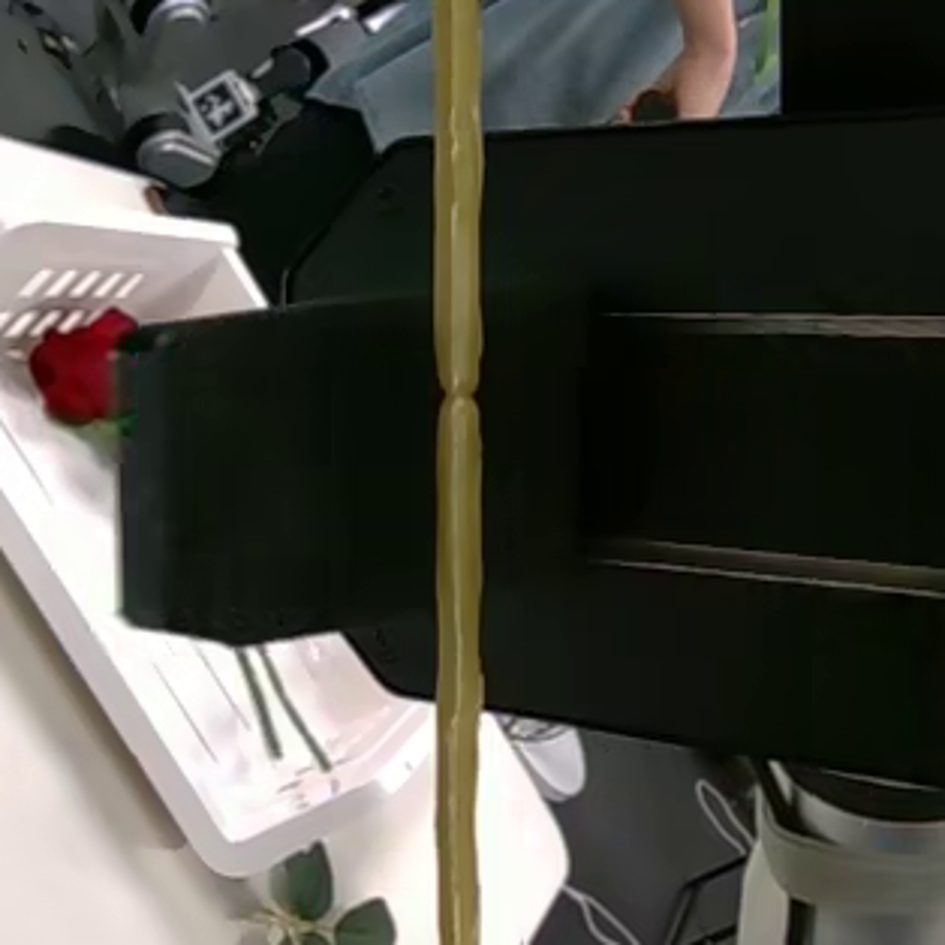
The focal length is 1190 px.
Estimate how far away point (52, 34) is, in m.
2.477
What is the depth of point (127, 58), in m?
2.125
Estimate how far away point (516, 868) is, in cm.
97.9
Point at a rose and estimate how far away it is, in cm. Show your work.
Location: (76, 374)
Opposite edges: (60, 423), (88, 327)
Size in pixels = √((88 - 60)² + (423 - 327)²) = 100 px
Real size ≈ 6.1 cm
Distance from the camera = focal length × real size / size in pixels = 1190 × 6.1 / 100 = 72.6 cm
